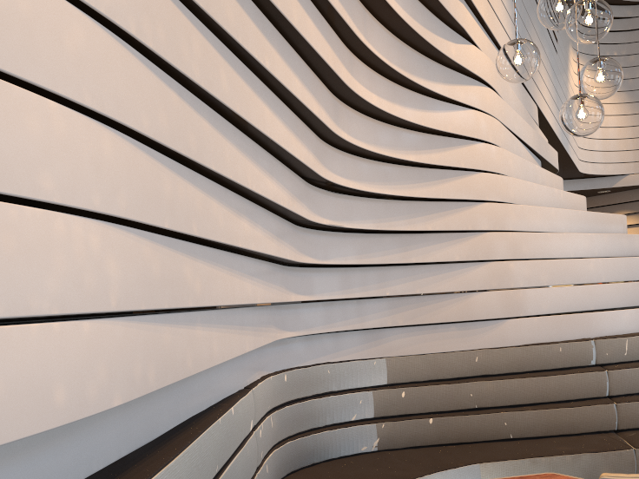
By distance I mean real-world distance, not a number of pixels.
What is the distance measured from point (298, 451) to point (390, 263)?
1176 mm

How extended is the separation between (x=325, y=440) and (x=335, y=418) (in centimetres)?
16

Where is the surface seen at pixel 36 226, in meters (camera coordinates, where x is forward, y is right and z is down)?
(1.17, -0.44, -0.02)

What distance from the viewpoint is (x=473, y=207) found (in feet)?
15.4

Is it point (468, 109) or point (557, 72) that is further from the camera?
point (557, 72)

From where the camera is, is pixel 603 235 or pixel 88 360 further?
pixel 603 235

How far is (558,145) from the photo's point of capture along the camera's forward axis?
921cm

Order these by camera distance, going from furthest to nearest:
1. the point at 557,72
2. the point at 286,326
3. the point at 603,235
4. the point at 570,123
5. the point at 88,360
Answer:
the point at 557,72, the point at 603,235, the point at 286,326, the point at 570,123, the point at 88,360

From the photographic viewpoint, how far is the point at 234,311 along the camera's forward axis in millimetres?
2626

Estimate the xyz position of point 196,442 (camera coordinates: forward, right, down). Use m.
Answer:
(2.04, -0.34, 0.55)

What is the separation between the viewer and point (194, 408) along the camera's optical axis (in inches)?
96.6

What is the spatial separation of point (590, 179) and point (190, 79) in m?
11.2

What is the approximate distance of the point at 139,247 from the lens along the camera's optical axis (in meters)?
1.57

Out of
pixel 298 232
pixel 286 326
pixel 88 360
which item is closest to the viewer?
pixel 88 360

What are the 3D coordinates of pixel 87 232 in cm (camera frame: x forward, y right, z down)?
(133, -41, -1)

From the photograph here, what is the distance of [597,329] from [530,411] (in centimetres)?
94

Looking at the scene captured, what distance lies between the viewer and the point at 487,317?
4711 millimetres

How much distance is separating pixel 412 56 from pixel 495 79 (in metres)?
1.21

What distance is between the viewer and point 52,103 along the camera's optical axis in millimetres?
1242

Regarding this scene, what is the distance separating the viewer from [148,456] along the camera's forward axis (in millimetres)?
1787

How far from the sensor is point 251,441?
3038 millimetres

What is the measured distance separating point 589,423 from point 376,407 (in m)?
1.28
